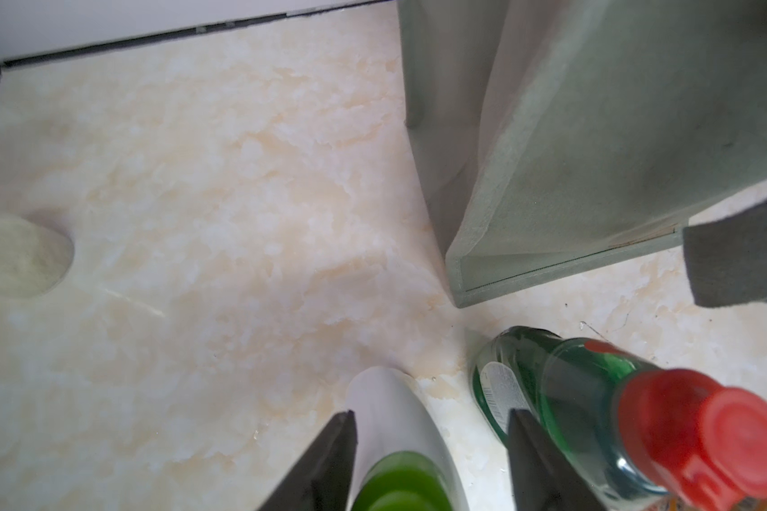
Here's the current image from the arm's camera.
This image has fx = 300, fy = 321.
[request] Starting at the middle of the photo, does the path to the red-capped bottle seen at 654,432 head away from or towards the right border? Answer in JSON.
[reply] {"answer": "towards"}
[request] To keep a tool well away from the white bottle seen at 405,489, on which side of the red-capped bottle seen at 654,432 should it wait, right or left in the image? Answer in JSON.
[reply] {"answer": "right"}
